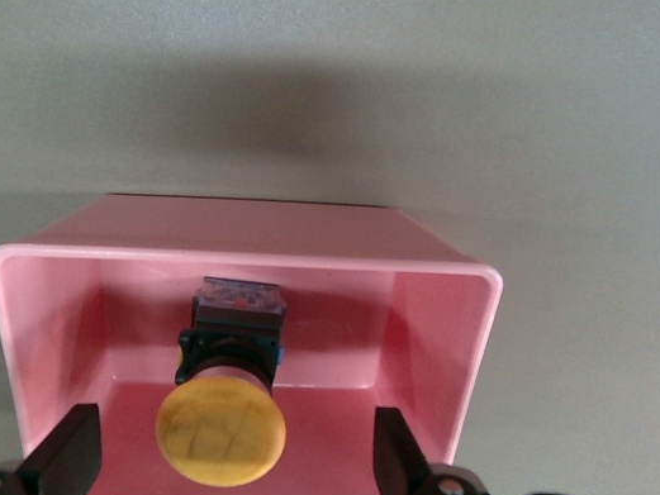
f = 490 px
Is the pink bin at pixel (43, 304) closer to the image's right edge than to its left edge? no
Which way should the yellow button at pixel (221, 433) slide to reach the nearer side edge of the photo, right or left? left
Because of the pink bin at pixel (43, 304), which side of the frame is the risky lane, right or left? left
